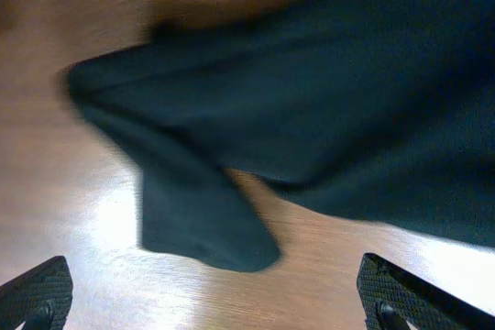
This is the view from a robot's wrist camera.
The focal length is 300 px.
In the left-right direction, the dark garment at pixel (339,96) is displaced from the claw by 7.0 centimeters to the right.
Measured in the wrist cam image, the dark garment at pixel (339,96)'s vertical distance from the end effector's aim line is 3.3 centimeters up.
The image puts the dark garment at pixel (339,96) at a depth of 16.7 centimeters.
